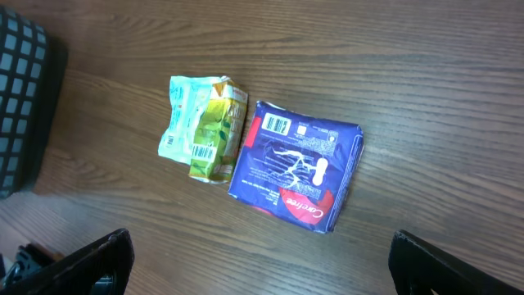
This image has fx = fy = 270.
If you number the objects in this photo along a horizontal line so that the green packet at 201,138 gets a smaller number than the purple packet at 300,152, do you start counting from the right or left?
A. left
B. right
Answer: A. left
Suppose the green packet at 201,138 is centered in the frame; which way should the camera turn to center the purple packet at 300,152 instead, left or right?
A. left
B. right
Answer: B. right
